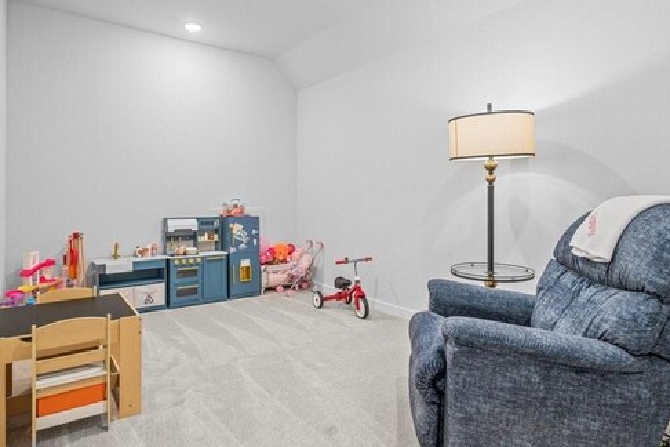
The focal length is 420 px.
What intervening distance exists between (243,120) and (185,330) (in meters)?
2.64

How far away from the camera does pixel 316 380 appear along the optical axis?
2.61 meters

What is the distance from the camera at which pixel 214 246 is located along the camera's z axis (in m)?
4.77

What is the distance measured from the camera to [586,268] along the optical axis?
196cm

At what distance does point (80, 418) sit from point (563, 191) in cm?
308

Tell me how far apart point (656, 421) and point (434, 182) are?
2.43m

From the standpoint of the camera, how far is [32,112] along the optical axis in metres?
3.77

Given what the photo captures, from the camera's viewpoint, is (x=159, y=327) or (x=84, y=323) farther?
(x=159, y=327)

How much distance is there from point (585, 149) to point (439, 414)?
1.97 metres

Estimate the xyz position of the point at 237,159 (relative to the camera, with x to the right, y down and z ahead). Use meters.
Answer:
(-1.18, -0.78, 5.03)

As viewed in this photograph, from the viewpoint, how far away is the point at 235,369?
109 inches

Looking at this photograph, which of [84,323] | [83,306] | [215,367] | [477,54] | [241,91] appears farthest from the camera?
[241,91]

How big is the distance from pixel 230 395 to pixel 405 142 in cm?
268

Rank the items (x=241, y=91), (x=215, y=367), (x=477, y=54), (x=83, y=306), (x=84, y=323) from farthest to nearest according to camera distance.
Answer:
1. (x=241, y=91)
2. (x=477, y=54)
3. (x=215, y=367)
4. (x=83, y=306)
5. (x=84, y=323)

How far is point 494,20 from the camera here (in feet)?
10.5

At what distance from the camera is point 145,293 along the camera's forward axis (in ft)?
13.5

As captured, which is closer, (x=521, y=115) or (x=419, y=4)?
(x=521, y=115)

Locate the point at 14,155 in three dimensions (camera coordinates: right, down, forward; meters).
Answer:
(-2.90, -0.62, 3.70)

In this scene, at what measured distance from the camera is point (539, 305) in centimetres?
216

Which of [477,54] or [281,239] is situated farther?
[281,239]

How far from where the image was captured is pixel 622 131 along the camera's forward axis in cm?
254

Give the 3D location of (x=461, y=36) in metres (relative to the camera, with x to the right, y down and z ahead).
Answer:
(1.04, -1.55, 3.45)

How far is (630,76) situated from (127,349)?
321 centimetres
